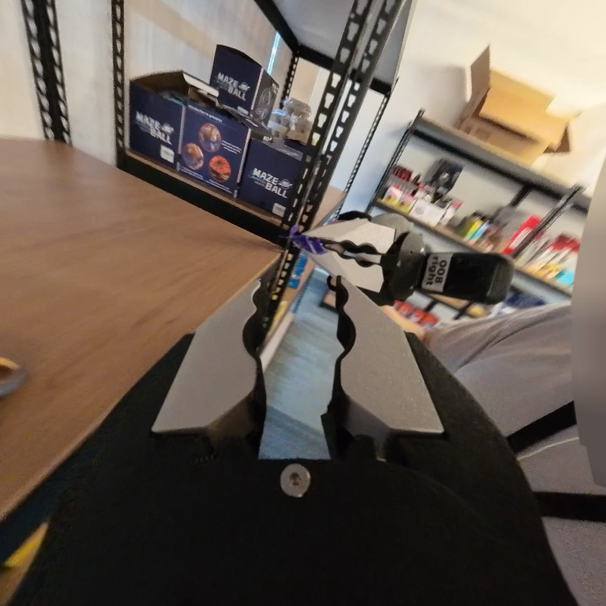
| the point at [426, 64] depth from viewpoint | 2099 mm |
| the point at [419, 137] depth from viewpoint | 2334 mm |
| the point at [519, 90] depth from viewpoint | 1989 mm |
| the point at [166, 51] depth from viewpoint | 750 mm |
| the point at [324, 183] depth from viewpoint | 639 mm |
